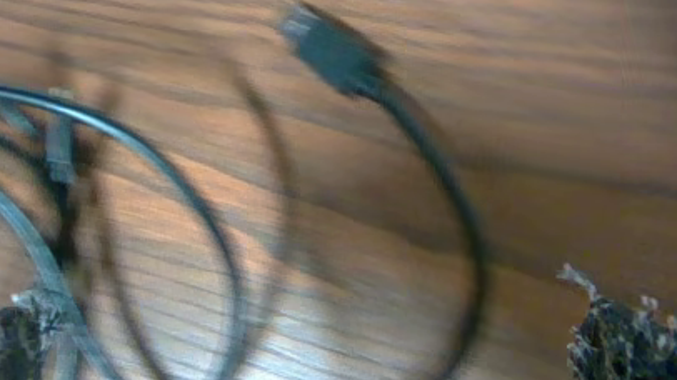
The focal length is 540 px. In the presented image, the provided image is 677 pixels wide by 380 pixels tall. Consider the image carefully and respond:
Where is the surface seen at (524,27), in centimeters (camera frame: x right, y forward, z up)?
(5.6, 16.8, 5.0)

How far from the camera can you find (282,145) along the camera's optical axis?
0.18 meters

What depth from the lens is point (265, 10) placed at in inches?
7.37

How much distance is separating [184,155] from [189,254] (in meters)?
0.03

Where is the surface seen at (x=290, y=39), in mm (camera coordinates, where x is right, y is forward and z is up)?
(-16, 182, 52)

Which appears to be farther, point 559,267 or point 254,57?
point 254,57

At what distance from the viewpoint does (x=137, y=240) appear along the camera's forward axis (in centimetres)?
17.9

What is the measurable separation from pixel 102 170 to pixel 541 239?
0.477ft

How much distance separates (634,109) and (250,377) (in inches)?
5.32

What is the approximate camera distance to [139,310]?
0.17 meters

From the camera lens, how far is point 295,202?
0.17 metres

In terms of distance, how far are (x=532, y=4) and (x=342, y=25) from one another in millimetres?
59

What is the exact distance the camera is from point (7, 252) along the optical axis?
0.618 feet

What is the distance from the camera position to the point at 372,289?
0.16 m

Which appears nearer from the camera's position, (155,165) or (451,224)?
(451,224)

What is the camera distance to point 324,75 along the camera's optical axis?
0.571 ft

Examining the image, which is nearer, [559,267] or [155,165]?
[559,267]

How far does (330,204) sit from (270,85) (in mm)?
46

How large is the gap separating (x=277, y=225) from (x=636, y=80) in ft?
0.37

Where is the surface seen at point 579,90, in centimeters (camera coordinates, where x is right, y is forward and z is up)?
(6.9, 16.1, 2.9)

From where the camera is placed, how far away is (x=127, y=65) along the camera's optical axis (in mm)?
194
